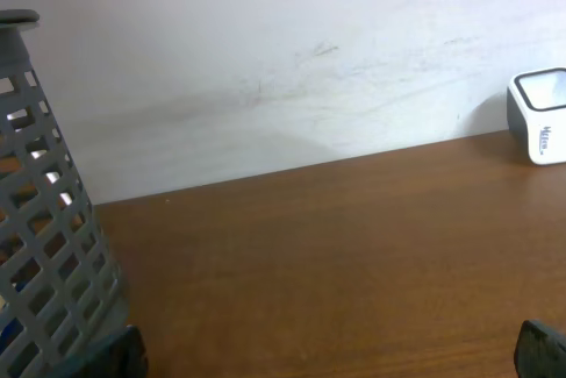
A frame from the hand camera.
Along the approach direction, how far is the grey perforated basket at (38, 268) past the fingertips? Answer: 16.6 centimetres or so.
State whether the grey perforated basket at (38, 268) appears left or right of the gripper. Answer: Left, no doubt.
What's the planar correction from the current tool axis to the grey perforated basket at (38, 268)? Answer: Shift 22.6 centimetres left and 9.4 centimetres down.
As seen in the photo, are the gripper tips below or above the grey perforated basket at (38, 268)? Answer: The gripper tips appear below the grey perforated basket at (38, 268) in the photo.
